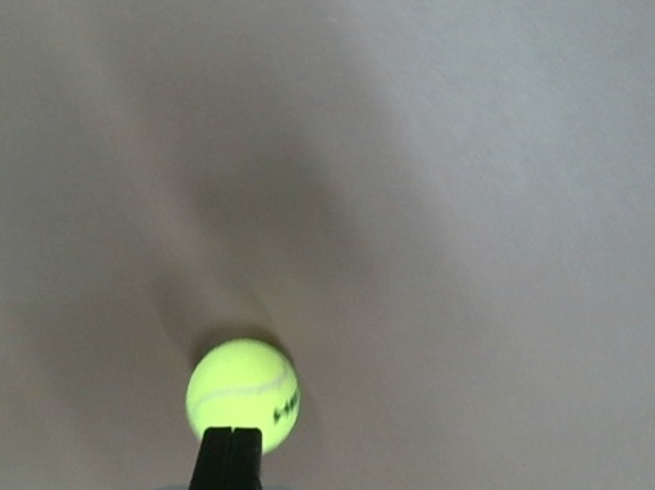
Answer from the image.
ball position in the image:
<244, 396>
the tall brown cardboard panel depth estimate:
Not found
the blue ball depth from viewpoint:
Blue ball not found
